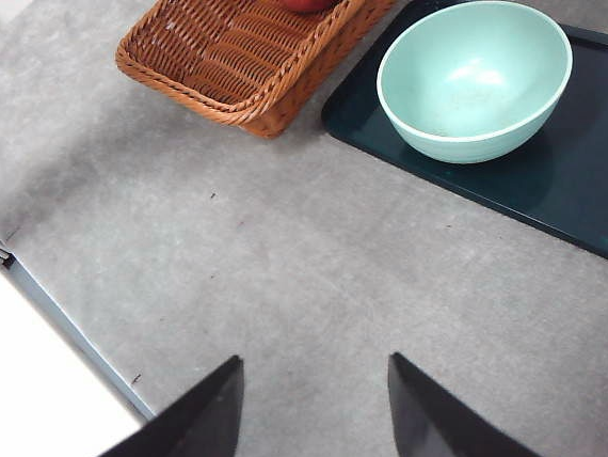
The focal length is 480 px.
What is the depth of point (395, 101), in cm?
33.7
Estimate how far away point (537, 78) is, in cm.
32.8
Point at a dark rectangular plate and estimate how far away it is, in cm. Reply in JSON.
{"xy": [574, 182], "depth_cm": 31.6}
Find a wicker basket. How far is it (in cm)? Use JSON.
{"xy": [239, 61], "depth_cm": 45.9}
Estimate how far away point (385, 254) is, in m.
0.336
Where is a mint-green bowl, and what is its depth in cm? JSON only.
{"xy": [474, 77], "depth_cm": 36.6}
